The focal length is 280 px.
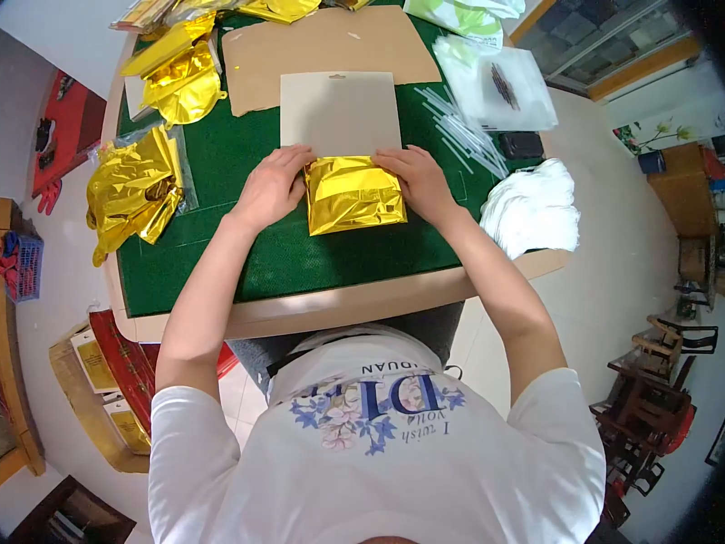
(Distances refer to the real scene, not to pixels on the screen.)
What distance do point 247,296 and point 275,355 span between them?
0.563 ft

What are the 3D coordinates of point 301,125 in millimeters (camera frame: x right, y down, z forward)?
(-96, -240, 401)

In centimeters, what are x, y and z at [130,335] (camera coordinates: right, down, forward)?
(-41.8, 11.9, 36.4)

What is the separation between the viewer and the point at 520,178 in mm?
421

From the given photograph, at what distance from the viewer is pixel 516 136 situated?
1.410 ft

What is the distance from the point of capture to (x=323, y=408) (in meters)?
0.25

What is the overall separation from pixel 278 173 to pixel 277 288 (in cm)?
17.1

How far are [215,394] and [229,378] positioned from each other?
1287mm

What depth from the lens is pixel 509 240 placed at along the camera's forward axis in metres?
0.40

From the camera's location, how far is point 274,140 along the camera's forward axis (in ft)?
1.28

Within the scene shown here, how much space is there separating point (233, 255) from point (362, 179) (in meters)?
0.20

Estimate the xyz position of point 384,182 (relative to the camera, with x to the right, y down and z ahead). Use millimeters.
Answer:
(32, -123, 369)

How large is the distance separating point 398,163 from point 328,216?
0.410ft

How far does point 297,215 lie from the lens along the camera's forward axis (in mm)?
394

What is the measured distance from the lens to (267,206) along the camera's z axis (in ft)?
1.09

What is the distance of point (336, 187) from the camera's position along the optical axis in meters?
0.37

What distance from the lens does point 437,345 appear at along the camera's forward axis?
56.1cm

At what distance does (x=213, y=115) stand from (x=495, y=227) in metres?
0.51
